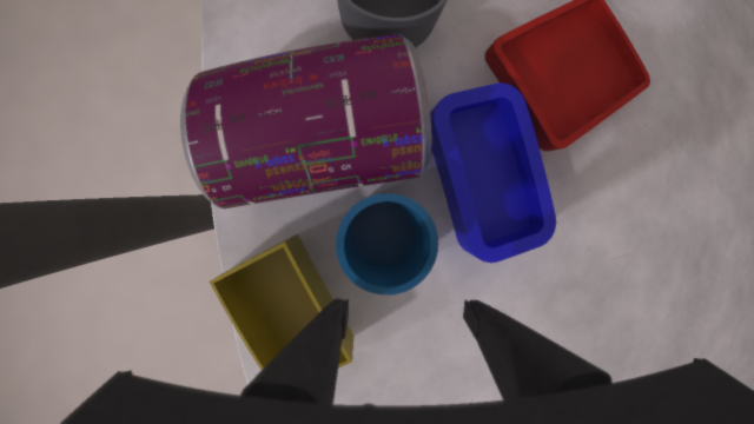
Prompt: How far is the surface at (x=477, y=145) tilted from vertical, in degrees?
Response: 90°

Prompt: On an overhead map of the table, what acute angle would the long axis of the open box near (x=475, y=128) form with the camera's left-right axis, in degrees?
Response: 74°

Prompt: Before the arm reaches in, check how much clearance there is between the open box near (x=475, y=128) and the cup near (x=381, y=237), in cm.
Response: 1.9 centimetres

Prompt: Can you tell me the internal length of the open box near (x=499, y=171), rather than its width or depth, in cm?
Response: 8.0 centimetres

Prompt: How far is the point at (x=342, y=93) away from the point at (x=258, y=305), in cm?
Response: 14.5 centimetres

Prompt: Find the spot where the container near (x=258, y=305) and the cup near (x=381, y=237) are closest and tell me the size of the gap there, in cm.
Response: 2.2 centimetres

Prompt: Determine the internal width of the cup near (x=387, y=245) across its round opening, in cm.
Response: 4.1 centimetres

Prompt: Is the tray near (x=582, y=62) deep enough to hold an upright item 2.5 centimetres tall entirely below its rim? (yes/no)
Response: No

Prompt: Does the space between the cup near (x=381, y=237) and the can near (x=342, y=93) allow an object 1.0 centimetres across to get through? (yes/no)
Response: No

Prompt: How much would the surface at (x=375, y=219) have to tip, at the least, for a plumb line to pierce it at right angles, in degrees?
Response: 0°

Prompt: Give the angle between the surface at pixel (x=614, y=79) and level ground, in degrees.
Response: 0°

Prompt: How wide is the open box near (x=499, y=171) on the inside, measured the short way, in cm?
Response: 4.0 centimetres

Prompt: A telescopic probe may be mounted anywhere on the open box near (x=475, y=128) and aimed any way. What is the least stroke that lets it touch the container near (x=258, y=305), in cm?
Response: 8.5 centimetres

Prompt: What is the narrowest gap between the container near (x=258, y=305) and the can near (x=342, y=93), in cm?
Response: 2.2 centimetres

